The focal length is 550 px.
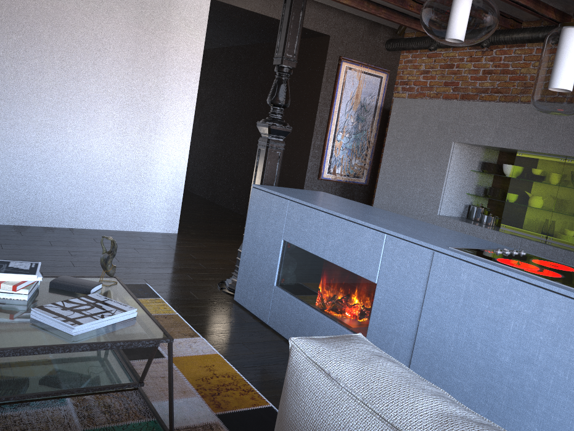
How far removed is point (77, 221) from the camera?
5250 millimetres

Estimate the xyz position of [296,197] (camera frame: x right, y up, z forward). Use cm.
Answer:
(6, 11, 337)

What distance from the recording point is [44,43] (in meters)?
4.79

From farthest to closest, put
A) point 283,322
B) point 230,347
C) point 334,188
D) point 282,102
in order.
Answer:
point 334,188 → point 282,102 → point 283,322 → point 230,347

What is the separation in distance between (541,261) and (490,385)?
645mm

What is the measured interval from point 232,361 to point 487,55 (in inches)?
179

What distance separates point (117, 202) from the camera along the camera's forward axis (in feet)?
17.8

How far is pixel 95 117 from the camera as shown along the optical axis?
5144 millimetres

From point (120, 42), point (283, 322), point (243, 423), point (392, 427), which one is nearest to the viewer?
point (392, 427)

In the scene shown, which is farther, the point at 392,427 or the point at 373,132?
the point at 373,132

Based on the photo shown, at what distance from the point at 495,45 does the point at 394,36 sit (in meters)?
1.43

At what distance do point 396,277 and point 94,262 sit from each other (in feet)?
8.53

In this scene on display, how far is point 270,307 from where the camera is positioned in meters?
3.43

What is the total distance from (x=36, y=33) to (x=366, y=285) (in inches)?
149

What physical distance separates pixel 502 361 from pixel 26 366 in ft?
5.82

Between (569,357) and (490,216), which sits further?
(490,216)

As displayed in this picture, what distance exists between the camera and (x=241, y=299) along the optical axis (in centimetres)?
375

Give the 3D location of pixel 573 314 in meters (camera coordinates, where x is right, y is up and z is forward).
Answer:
(0.96, -0.33, 1.83)

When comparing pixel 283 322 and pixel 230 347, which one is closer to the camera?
pixel 230 347

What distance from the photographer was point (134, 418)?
215 cm

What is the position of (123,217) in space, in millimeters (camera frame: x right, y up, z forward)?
(-1632, -25, 5477)

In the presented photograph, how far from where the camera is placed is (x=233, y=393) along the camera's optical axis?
98.1 inches

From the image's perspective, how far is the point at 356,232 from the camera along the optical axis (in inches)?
110
